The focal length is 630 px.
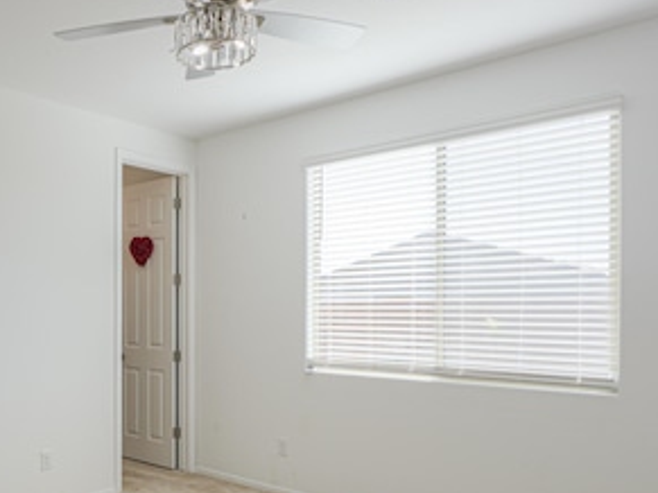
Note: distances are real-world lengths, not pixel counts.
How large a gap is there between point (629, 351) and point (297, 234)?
2.19 m

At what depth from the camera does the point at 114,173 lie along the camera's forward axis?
4.58 metres

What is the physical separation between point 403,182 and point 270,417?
6.38 feet

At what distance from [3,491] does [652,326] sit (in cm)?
376

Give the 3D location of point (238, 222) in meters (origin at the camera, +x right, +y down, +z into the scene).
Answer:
(-0.74, -0.18, 5.04)

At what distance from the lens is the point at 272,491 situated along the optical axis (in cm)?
462

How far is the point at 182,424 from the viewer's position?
5.11 metres

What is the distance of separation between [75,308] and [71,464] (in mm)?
1103

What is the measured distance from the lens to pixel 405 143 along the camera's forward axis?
4340 mm

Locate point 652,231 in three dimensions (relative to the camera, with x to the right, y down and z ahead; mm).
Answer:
(1519, -40, 3559)

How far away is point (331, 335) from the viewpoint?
4562 millimetres

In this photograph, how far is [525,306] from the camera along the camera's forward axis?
3894mm

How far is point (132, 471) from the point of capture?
4.98 meters

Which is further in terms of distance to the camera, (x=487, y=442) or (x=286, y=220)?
(x=286, y=220)

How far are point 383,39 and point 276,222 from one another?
1666mm

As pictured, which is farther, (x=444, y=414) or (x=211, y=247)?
(x=211, y=247)

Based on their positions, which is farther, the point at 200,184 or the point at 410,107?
the point at 200,184

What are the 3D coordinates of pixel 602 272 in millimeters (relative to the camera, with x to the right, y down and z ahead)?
(1364, 164, 3699)

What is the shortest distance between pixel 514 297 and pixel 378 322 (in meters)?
0.86

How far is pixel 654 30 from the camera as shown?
3658 mm

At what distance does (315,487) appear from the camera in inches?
175
